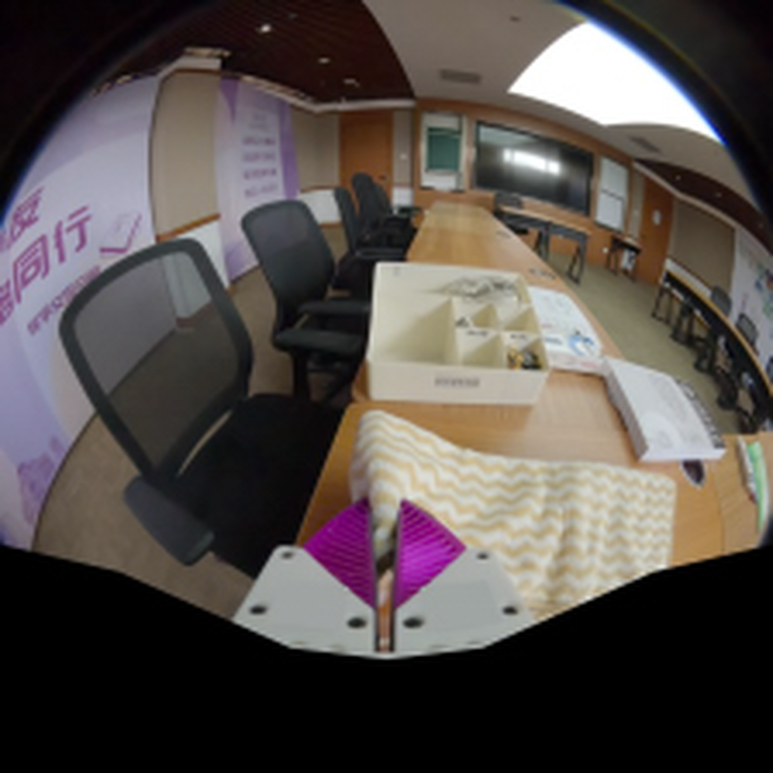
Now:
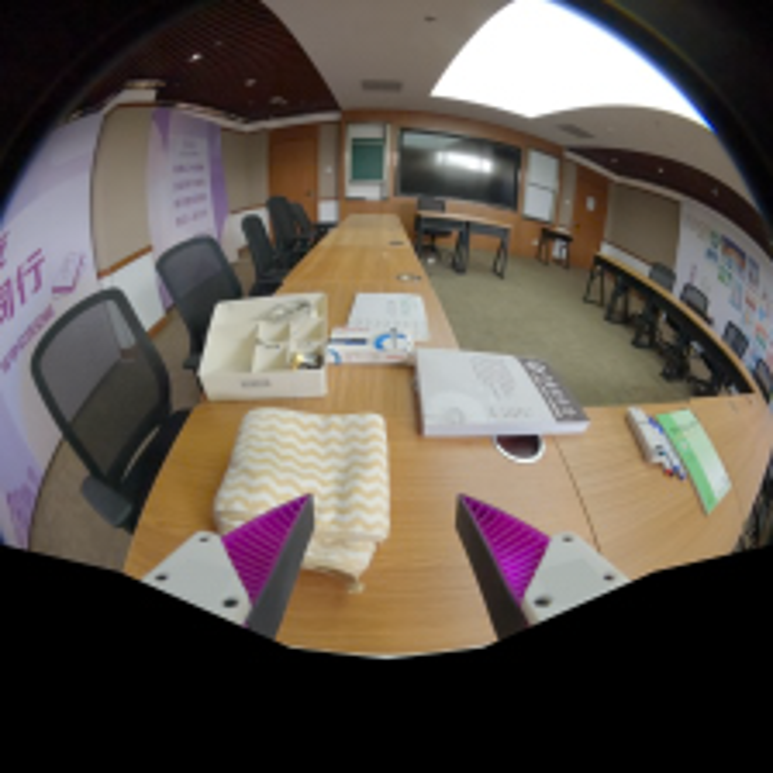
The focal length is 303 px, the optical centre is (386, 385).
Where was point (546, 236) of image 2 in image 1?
[616, 245]
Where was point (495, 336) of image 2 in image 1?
hidden
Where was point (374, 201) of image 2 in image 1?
[448, 193]
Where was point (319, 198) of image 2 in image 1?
[393, 184]
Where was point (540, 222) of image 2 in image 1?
[610, 230]
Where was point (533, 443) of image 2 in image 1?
[696, 467]
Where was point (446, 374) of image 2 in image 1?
[641, 391]
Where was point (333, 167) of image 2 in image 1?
[407, 154]
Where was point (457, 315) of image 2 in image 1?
hidden
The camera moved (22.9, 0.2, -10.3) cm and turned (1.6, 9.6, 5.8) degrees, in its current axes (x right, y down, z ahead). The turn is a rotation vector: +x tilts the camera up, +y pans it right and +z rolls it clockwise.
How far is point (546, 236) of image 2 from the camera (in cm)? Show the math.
Same point in image 1: (616, 245)
Lens distortion: too large to triangulate
Depth ≈ 485.1 cm
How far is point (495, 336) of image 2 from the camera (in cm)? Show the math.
Same point in image 1: hidden, so can't triangulate
Depth ≈ 232.9 cm
